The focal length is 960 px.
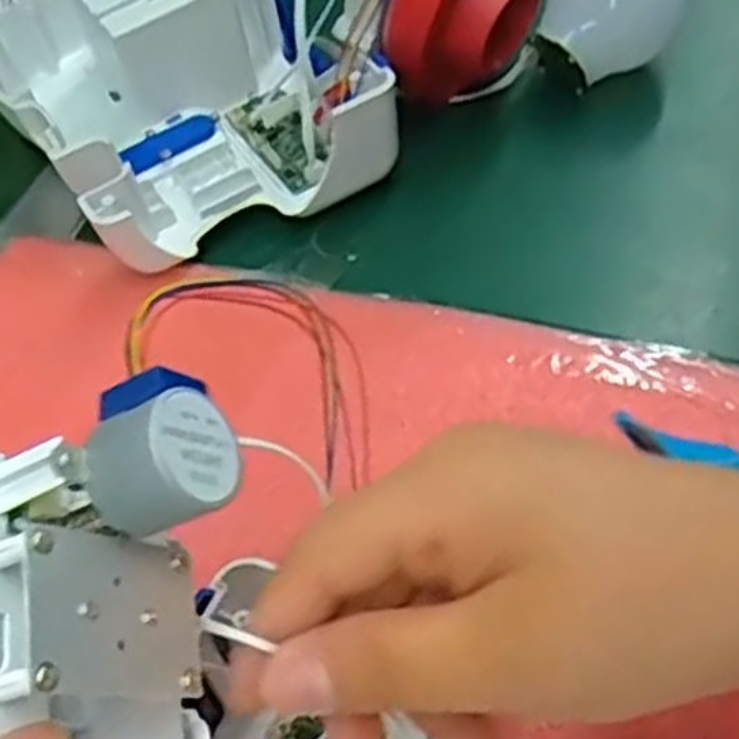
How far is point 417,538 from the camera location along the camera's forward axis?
0.629 ft

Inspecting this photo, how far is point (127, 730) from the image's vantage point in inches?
7.14

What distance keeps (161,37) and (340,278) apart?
139 millimetres

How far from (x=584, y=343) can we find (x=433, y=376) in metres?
0.055

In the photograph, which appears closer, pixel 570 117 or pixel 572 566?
pixel 572 566

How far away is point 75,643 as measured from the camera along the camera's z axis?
164mm

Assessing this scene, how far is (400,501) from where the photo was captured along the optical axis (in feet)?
0.638

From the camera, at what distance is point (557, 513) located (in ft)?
0.612

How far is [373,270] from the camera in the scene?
411mm

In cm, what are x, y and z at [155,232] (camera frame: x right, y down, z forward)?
(-9.0, -5.8, 40.4)

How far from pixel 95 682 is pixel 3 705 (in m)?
0.016

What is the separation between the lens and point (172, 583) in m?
0.189

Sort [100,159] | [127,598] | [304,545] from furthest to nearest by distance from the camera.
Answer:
[100,159] → [304,545] → [127,598]

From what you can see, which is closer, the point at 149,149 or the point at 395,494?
the point at 395,494

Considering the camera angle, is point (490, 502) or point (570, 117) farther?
point (570, 117)

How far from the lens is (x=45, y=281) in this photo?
390 millimetres

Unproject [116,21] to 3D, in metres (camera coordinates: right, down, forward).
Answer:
(-0.111, -0.151, 0.422)

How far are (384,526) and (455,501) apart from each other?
15mm

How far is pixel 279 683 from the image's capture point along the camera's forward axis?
195 millimetres

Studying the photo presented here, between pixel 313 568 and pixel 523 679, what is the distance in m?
0.047

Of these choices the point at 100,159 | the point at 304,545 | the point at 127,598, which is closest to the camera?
the point at 127,598

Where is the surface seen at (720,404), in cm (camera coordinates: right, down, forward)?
(11.6, 1.2, 32.8)

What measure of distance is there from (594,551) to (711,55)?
37.5 cm
